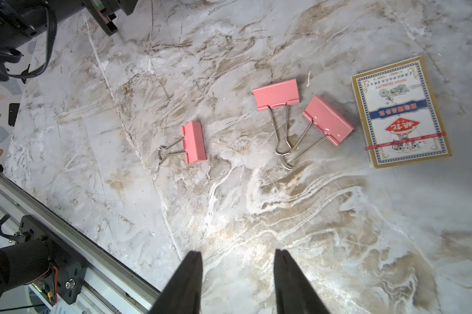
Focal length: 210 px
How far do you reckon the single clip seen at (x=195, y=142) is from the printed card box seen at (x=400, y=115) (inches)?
About 8.7 in, straight-line.
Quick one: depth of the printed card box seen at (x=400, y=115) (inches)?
It's roughly 7.6 in from the lens.
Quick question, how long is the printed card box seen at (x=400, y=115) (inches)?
It's 3.4 in long.
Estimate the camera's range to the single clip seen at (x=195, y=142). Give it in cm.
Estimated at 27.2 cm.
